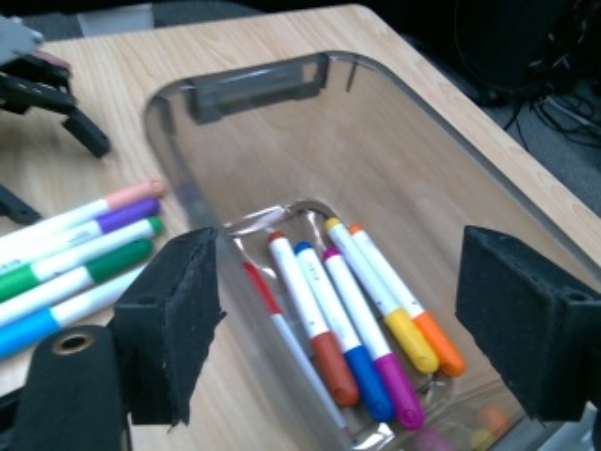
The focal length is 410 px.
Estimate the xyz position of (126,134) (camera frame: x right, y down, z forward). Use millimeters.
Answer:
(-160, -84, 376)

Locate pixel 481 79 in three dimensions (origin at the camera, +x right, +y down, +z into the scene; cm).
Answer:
(70.8, -56.8, 158.1)

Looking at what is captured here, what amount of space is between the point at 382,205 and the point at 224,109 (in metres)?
0.144

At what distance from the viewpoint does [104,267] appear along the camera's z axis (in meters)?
0.280

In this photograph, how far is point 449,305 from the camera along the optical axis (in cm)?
31.8

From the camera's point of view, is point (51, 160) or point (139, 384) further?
point (51, 160)

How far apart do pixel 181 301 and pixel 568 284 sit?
2.71 inches

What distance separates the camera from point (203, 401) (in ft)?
0.834

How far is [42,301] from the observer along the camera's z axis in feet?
0.859

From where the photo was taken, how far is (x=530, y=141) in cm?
158.5

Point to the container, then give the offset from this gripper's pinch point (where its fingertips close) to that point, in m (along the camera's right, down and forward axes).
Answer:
[357, 311], offset (0.031, 0.053, 0.174)

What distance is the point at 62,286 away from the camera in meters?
0.268

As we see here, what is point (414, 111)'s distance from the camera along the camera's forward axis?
0.850 ft

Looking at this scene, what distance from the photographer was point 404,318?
0.939 ft

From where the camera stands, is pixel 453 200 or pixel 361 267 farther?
pixel 361 267

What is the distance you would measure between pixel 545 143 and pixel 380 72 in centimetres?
162.4

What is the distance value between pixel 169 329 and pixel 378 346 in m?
0.226

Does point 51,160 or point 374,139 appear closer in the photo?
point 374,139
